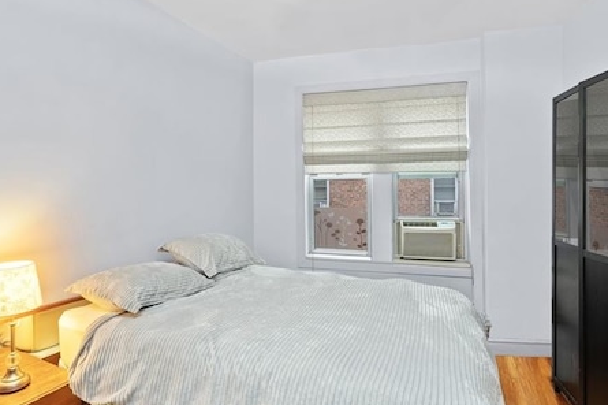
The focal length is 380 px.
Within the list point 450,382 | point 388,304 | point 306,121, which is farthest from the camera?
point 306,121

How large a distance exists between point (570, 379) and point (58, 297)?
118 inches

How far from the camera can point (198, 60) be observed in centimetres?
305

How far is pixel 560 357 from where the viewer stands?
259cm

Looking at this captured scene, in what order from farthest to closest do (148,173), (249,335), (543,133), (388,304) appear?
(543,133)
(148,173)
(388,304)
(249,335)

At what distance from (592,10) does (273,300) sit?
285 cm

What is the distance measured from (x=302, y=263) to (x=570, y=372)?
2.16m

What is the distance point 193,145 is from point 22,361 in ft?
5.86

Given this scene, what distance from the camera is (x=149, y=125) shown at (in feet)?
8.41

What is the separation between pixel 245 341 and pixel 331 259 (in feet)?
7.25

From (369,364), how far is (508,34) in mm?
2952

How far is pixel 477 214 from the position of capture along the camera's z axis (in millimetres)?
3356

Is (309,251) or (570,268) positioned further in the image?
(309,251)

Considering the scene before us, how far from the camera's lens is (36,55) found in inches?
71.8

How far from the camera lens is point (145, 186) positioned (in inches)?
100

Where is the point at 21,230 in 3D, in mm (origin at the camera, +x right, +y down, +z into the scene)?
(-1382, 135, 1789)

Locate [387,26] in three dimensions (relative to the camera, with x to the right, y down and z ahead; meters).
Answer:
(0.65, -1.39, 3.02)

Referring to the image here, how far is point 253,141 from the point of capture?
3891 mm

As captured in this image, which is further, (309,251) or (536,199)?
(309,251)

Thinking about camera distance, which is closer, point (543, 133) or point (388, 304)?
point (388, 304)

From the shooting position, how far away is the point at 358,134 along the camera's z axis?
3.64 metres

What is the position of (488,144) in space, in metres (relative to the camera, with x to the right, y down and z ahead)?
(1.48, -0.48, 3.20)

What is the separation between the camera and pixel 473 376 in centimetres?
138
